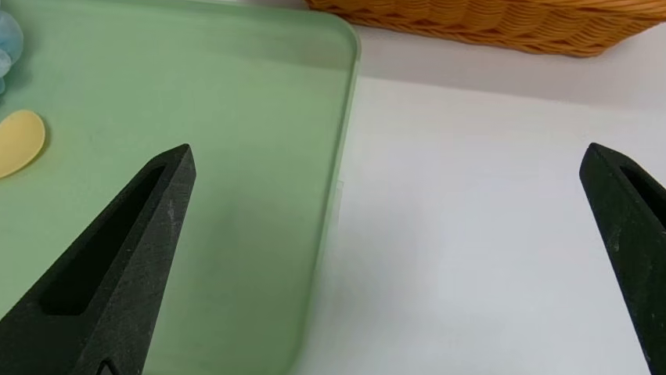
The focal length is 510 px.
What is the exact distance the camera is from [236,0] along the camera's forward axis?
0.401 m

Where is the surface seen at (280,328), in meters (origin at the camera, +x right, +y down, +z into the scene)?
(-0.030, 0.081, 0.293)

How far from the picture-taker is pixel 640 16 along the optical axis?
0.284 meters

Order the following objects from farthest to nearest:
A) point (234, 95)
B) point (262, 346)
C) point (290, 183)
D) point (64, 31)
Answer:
point (64, 31)
point (234, 95)
point (290, 183)
point (262, 346)

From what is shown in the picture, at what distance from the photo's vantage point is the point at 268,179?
1.090ft

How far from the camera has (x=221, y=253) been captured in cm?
31.3

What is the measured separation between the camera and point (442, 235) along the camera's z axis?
1.028 ft

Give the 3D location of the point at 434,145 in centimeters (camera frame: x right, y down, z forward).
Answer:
(6.8, -2.8, 34.0)

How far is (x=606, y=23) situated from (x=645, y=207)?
25.9 centimetres

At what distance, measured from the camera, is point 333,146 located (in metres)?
0.341

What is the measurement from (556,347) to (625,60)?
21.7 cm

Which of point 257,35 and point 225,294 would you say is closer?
point 225,294

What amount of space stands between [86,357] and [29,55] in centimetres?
38.9

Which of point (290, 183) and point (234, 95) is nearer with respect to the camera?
point (290, 183)

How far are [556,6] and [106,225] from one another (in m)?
0.294

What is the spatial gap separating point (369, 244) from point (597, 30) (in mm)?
199

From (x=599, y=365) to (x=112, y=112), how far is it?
0.348 m

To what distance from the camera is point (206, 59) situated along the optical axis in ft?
1.230

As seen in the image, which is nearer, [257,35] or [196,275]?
[196,275]

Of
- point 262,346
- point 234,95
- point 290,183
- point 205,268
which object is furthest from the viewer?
point 234,95

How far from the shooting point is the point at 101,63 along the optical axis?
37.6 centimetres

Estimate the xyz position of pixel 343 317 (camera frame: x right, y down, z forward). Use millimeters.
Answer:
(6, 75, 295)

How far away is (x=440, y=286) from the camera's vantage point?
30.0 cm
